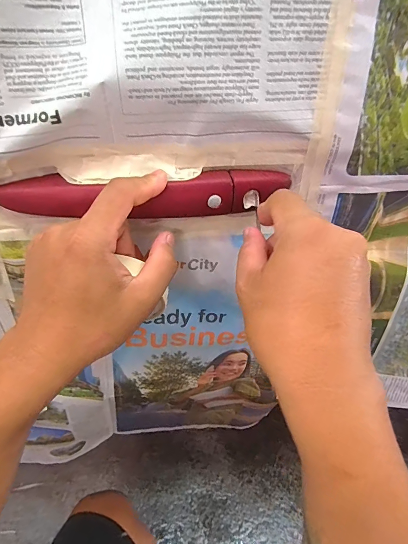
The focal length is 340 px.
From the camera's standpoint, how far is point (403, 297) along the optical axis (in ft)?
1.17

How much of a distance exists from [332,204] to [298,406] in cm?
19.5

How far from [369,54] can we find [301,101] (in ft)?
0.17

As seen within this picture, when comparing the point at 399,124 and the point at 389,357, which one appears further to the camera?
the point at 389,357

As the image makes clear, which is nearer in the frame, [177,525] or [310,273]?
[310,273]

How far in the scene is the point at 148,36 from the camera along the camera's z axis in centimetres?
22.1

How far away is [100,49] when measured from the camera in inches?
8.76

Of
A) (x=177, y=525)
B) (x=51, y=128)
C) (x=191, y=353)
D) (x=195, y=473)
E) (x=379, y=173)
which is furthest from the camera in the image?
(x=195, y=473)

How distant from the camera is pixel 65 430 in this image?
459 mm

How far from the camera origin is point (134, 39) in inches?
8.68

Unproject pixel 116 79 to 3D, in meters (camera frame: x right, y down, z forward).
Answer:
(-0.057, -0.125, 0.224)

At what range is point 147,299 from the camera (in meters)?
0.24

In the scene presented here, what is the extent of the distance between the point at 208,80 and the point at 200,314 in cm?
21.8

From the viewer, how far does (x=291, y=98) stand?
0.826 feet

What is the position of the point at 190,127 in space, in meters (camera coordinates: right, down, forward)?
(-0.010, -0.105, 0.250)

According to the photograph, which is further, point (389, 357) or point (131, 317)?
point (389, 357)

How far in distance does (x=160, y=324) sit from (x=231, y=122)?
0.21 m

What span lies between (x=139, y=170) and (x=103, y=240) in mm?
79

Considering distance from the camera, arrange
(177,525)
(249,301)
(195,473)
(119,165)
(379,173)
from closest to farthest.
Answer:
(249,301), (119,165), (379,173), (177,525), (195,473)

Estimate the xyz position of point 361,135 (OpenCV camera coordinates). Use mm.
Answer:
(123, -106, 271)

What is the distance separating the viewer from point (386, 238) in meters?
0.33

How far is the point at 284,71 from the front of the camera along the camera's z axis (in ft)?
0.80

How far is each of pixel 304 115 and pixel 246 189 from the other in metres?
0.07
